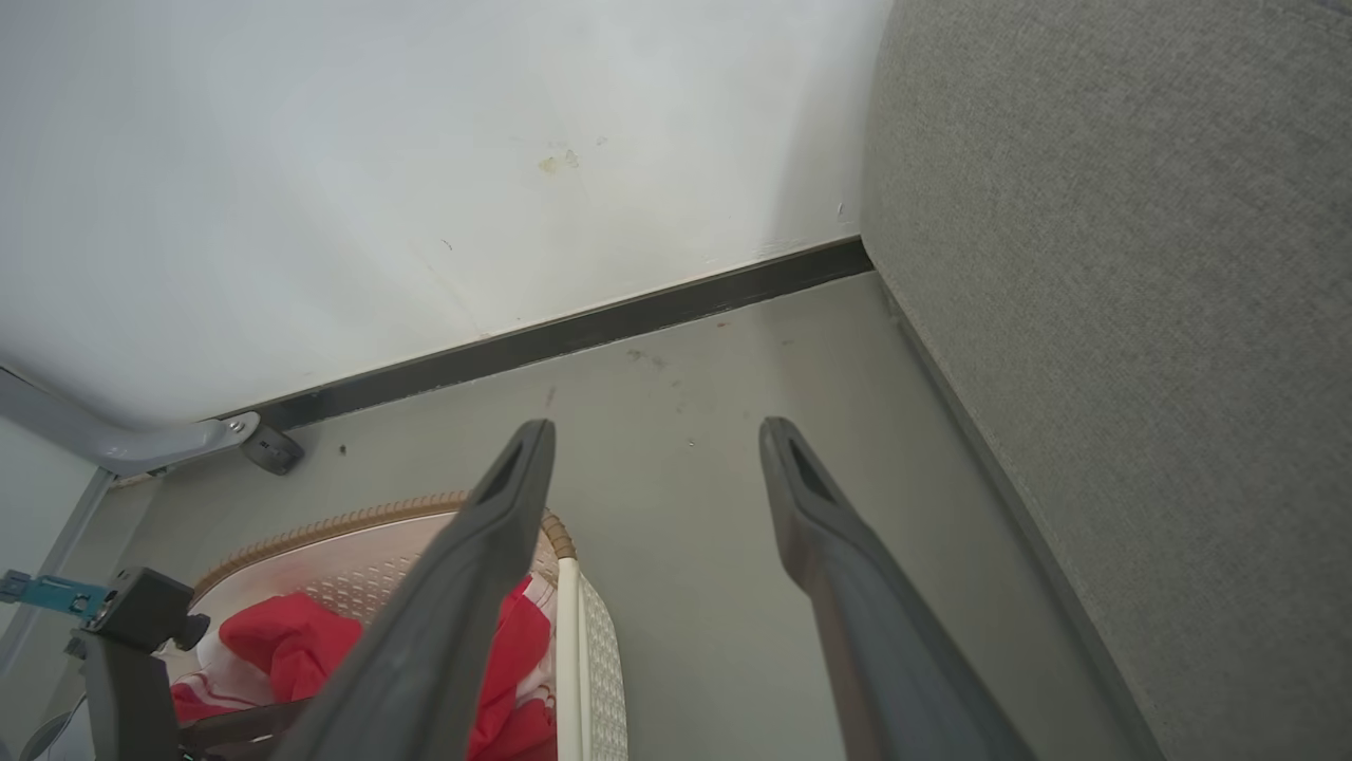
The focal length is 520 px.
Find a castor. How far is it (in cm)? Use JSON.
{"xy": [273, 449], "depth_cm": 59.5}
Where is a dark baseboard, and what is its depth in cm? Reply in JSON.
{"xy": [592, 327], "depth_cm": 59.0}
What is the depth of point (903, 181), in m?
0.337
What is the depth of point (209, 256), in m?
0.475
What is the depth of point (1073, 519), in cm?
23.9
